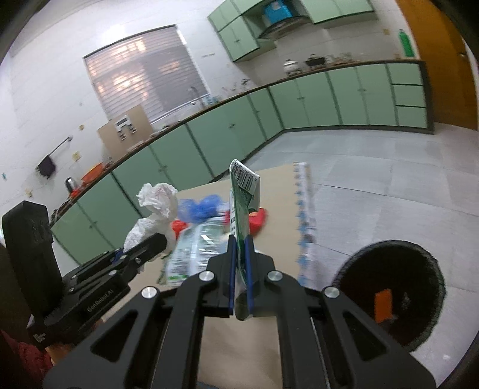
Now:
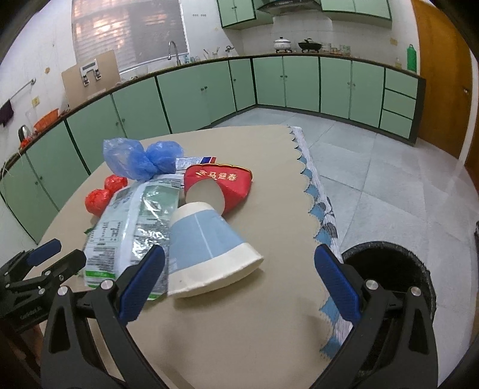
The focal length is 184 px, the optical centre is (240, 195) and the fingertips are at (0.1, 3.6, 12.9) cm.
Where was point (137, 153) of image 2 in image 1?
[192, 207]
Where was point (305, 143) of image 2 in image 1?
[306, 177]
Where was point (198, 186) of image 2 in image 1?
[232, 222]
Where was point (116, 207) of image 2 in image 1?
[185, 240]
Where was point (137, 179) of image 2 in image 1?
[195, 223]
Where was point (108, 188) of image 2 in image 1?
[175, 229]
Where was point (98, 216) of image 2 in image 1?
[174, 246]
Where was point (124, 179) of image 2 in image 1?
[185, 223]
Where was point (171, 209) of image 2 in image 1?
[219, 237]
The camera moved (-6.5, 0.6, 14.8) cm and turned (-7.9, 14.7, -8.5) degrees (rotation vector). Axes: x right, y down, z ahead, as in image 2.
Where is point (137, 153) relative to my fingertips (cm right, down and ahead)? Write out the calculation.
Same point in image 1: (192, 207)
Lens distortion: too large to triangulate
Estimated depth ≈ 20.2 cm
Right of the camera ≈ -13.1 cm
Down from the camera ≈ -5.4 cm
Offset = (right, down, depth) − fingertips = (-13.1, -5.4, 20.2) − (0.1, 3.6, 12.9) = (-13.2, -9.0, 7.3) cm
Would the fingertips close on that exact spot? no
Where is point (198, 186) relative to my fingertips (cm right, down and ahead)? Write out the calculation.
Same point in image 1: (232, 222)
Lens distortion: too large to triangulate
Estimated depth ≈ 19.2 cm
Right of the camera ≈ -4.6 cm
Down from the camera ≈ -1.0 cm
Offset = (right, down, depth) − fingertips = (-4.6, -1.0, 19.2) − (0.1, 3.6, 12.9) = (-4.7, -4.6, 6.3) cm
Would the fingertips close on that exact spot? no
